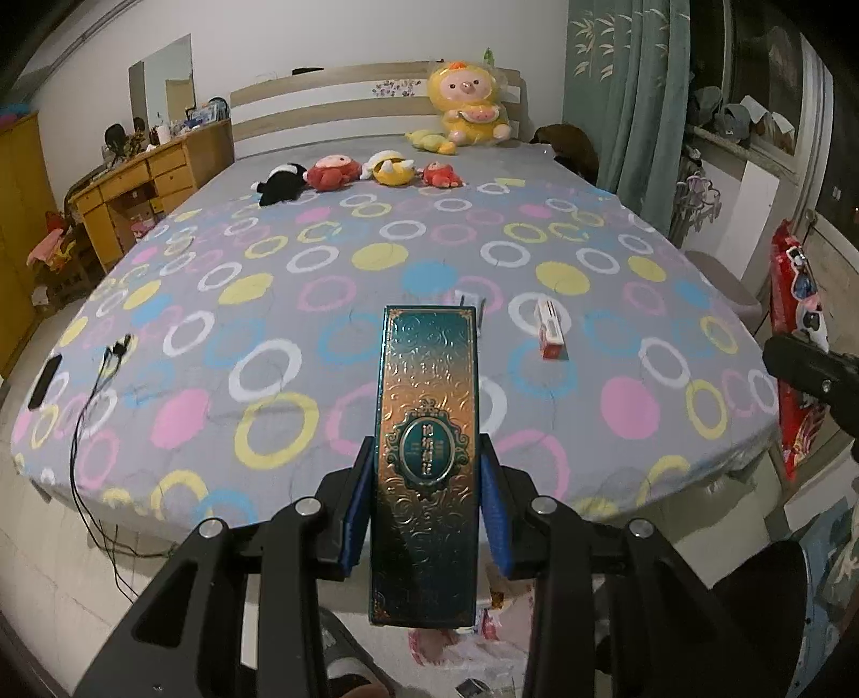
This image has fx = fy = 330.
Prompt: Quick check: width of the teal embossed box? I need it in millimeters. A rough figure will do.
Response: 33 millimeters.

